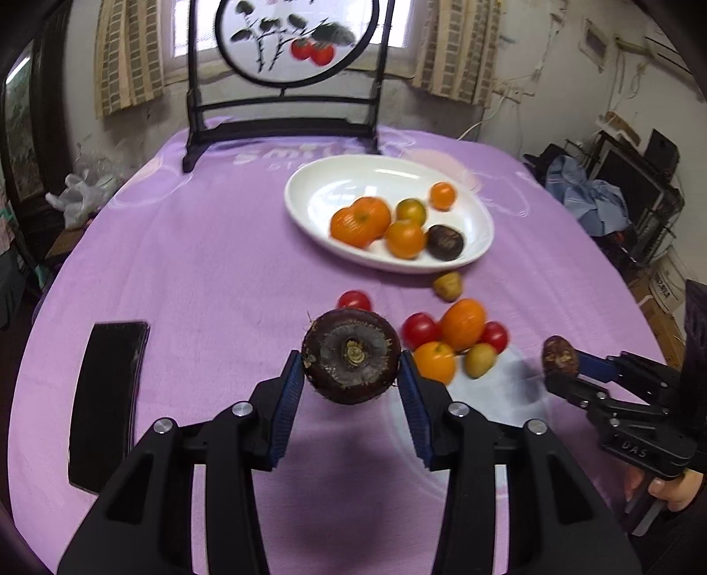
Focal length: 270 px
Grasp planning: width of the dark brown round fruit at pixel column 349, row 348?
4 cm.
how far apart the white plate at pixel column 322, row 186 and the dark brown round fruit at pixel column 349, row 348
29 cm.
